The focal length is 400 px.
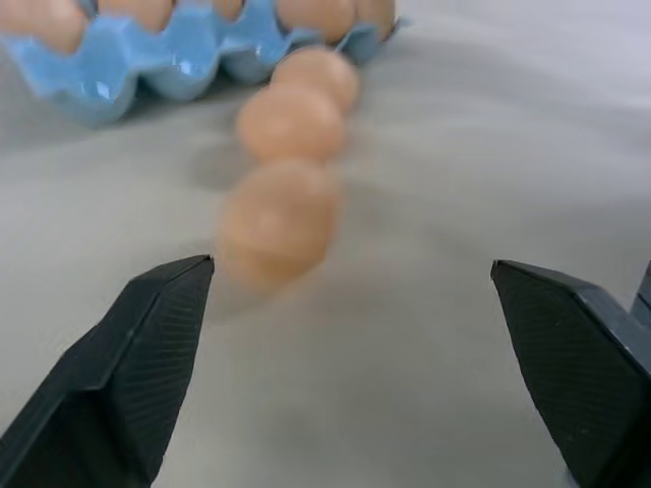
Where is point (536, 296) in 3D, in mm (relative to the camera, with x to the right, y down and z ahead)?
(44, 11, 82)

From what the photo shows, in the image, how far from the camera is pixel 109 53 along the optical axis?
19.7 cm

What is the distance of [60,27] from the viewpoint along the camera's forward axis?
0.197 metres

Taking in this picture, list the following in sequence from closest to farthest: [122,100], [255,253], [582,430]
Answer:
[582,430] < [255,253] < [122,100]

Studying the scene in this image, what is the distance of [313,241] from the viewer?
14.2 centimetres

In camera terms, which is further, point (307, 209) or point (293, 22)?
point (293, 22)

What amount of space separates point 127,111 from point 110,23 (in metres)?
0.043

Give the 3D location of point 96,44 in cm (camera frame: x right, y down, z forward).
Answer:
(-11.3, -10.0, 19.6)

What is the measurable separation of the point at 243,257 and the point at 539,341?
0.298 feet

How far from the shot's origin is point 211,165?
0.657 feet

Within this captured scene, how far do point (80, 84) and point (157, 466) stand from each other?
197 mm

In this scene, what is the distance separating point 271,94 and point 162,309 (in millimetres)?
135

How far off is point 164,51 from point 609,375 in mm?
241

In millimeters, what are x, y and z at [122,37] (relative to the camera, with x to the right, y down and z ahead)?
(-100, -104, 197)

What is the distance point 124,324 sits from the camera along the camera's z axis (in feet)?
0.208

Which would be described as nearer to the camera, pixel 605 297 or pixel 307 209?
pixel 605 297

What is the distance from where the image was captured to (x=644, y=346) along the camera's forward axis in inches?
2.38

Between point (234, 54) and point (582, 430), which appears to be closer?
point (582, 430)

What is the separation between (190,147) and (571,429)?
19.7 centimetres

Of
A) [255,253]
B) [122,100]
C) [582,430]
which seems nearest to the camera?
[582,430]

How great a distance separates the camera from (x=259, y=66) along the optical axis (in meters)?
0.228

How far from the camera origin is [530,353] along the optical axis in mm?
84

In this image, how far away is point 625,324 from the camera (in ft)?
0.211
